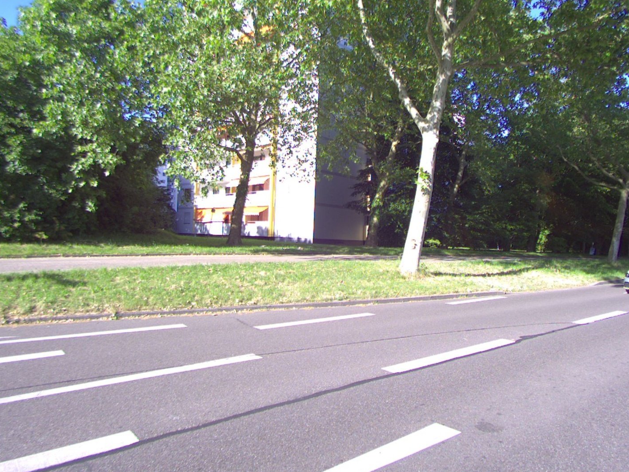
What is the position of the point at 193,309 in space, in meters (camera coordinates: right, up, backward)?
(-2.43, -1.43, -8.80)

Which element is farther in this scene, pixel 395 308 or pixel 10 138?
pixel 10 138

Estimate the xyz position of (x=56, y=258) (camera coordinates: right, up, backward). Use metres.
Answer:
(-7.91, -0.66, -13.37)

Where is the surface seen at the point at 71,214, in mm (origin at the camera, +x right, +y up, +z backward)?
(-9207, 798, -16604)

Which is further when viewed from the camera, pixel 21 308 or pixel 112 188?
pixel 112 188

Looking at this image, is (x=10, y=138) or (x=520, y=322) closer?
(x=520, y=322)

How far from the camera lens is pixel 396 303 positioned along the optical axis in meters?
10.8

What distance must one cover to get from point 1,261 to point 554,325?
539 inches

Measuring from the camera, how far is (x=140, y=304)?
27.9 ft

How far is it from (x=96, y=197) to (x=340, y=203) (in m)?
23.8

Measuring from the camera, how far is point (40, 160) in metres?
16.1

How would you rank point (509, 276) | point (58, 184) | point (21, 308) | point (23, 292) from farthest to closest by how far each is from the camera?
point (509, 276)
point (58, 184)
point (23, 292)
point (21, 308)

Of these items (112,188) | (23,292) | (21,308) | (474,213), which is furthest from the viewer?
(474,213)

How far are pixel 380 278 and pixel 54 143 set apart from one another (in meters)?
12.7

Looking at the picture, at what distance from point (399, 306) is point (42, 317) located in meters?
7.35

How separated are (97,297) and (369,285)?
22.3 ft

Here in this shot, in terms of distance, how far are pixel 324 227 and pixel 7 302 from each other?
31.2 meters

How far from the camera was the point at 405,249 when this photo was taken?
47.1 feet

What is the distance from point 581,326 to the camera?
8440mm

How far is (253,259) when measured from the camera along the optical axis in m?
15.2

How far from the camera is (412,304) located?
1075 cm

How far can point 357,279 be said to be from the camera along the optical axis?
12846 millimetres

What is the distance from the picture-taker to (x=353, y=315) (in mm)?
9023
